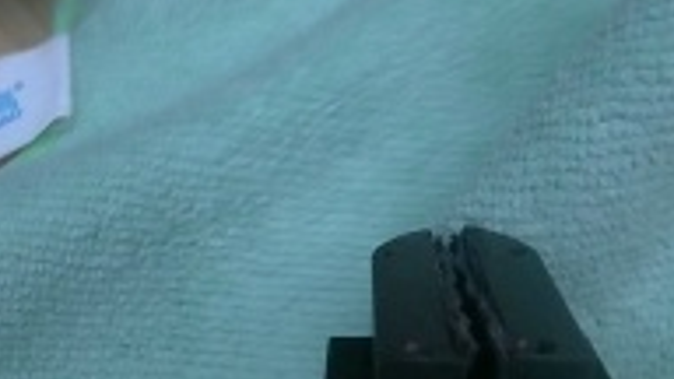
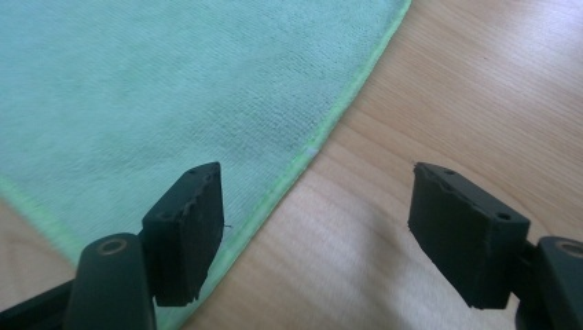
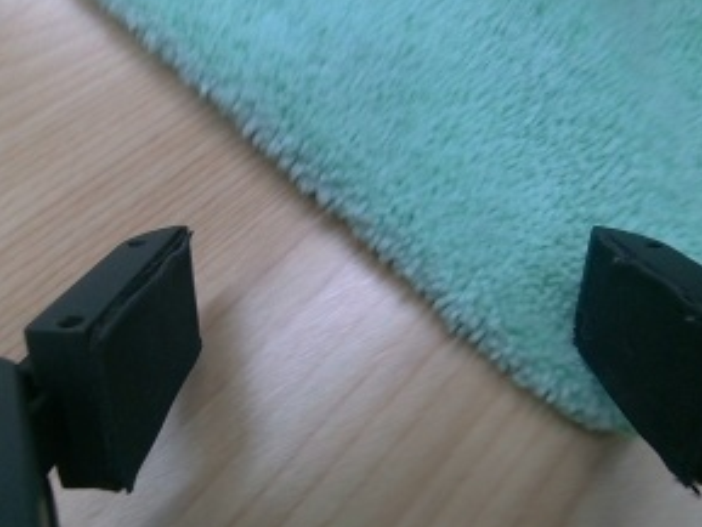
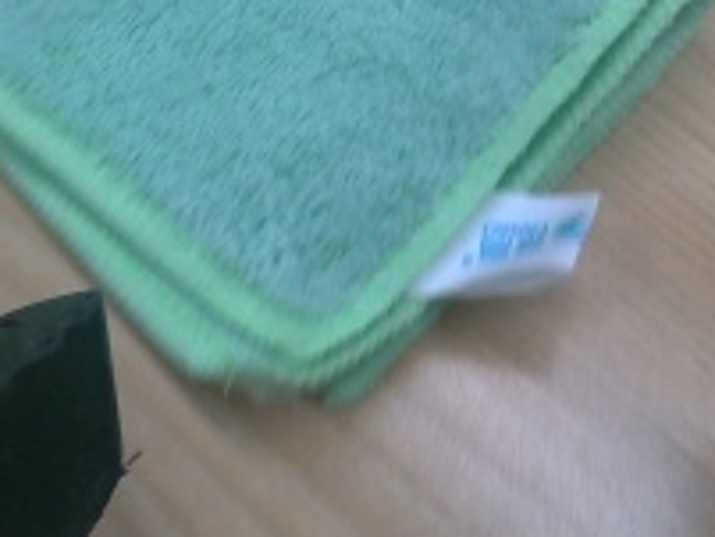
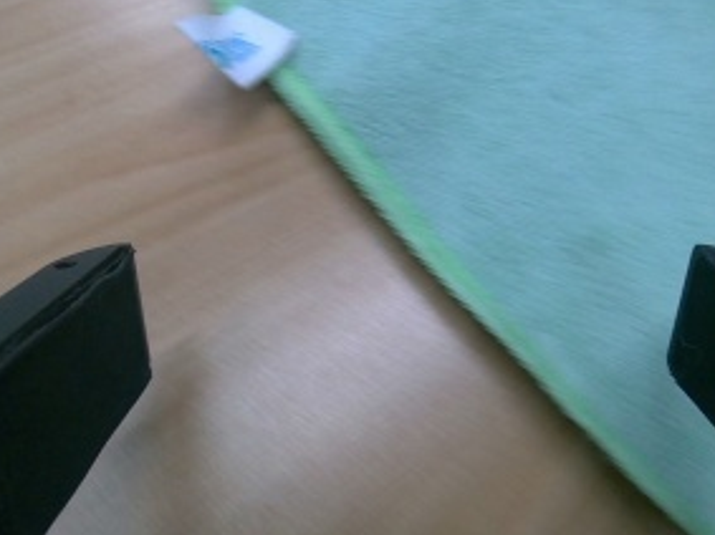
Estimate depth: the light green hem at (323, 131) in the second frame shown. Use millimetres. It's 137 millimetres away.
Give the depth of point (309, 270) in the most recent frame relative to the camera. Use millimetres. 122 millimetres or so.
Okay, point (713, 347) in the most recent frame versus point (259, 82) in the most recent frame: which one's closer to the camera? Point (713, 347) in the most recent frame.
